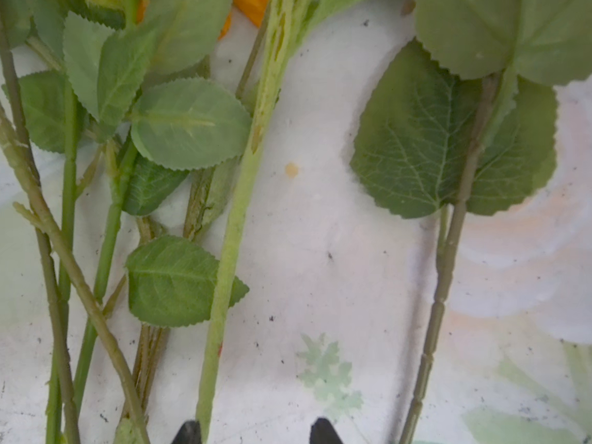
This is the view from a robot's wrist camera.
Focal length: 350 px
Operator: From the camera's point of view, is point <572, 6> or point <96, 209> farther away?
Robot: Point <96, 209> is more distant.
Operator: Based on this photo, what's the distance between point <96, 209> and point <102, 418>?
Robot: roughly 8.7 cm
Operator: What depth would a depth sensor at the camera report for point <102, 418>?
Robot: Close to 14.0 cm.
Operator: Range to point <548, 118>?
Robot: Depth: 13.8 cm.
Operator: How far is it from point <548, 118> over to point <572, 6>?
Robot: Looks like 3.2 cm.
